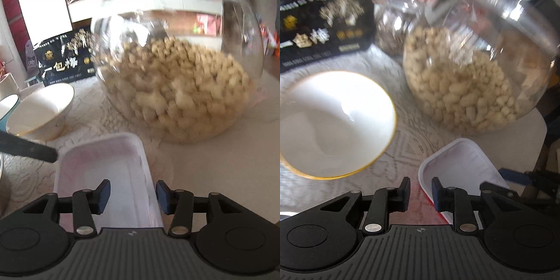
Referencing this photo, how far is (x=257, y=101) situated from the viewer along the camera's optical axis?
0.950ft

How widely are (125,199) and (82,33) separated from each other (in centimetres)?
44.1

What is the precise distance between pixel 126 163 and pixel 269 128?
27.8 cm

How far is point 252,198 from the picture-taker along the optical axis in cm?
16.6

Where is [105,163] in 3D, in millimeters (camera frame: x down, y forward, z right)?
(28, 196, -43)

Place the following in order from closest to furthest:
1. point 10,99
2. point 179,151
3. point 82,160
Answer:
point 82,160 < point 179,151 < point 10,99

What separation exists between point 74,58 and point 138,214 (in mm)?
442

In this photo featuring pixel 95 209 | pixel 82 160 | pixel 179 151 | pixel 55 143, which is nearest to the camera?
pixel 95 209

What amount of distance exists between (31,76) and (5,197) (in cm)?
152.2

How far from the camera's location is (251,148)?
0.714 ft

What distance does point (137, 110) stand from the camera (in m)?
0.187

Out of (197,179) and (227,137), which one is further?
(227,137)

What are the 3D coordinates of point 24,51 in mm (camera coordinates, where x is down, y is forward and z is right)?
(-1017, 1248, -1274)

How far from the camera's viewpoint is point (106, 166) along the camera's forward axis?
19.3 cm

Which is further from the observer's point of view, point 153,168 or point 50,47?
point 50,47

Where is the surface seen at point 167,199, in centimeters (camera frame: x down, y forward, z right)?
(3.7, 9.5, 1.7)

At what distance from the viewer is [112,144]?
194 mm

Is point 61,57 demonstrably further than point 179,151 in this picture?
Yes

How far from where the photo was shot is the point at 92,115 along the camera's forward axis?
0.996 feet

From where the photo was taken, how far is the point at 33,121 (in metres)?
0.290

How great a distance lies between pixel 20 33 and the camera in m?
1.067

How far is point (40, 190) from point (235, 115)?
0.296m

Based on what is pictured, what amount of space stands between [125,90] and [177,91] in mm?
59
